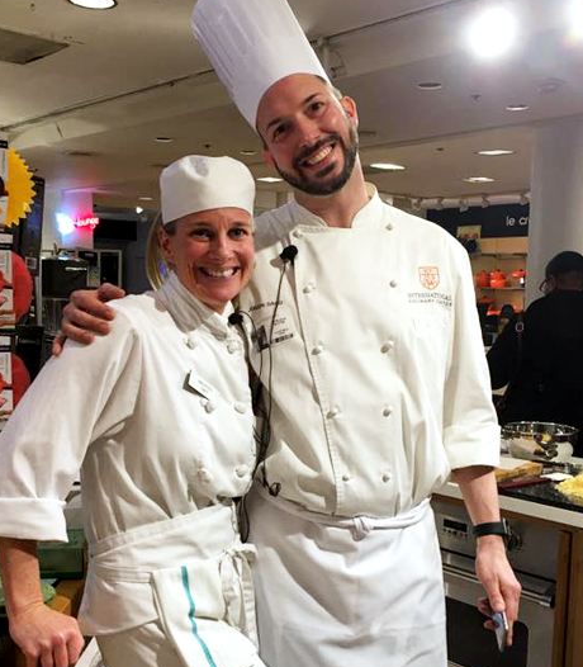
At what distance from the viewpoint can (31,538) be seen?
1.20 m

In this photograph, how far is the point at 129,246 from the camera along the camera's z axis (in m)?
18.7

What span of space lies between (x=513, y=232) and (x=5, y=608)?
1291cm

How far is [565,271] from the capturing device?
3.84 m

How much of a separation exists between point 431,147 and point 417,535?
6833 mm

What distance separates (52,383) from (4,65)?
522 cm

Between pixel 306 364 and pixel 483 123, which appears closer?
pixel 306 364

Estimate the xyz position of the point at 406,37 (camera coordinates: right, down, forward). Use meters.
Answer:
(0.64, -1.65, 4.64)

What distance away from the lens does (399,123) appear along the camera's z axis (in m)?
6.48

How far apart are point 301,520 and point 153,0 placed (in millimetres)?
3616

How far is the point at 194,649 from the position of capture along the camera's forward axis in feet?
4.22

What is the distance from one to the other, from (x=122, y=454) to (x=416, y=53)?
381cm

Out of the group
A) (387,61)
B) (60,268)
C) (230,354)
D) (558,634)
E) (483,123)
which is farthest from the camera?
(60,268)

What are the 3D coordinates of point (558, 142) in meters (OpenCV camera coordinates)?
(1.96, -1.40, 6.15)

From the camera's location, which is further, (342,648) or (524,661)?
(524,661)

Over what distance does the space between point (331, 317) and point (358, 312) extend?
0.05 metres

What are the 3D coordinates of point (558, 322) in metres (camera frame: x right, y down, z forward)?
(1.22, -0.05, 3.81)

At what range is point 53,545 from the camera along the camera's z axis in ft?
5.64

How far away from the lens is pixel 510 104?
18.5 ft

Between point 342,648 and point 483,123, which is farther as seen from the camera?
point 483,123

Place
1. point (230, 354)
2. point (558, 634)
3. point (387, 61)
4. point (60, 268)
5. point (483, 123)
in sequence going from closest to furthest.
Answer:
point (230, 354) < point (558, 634) < point (387, 61) < point (483, 123) < point (60, 268)

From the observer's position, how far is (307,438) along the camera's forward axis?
150cm

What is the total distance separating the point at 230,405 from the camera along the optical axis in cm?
144
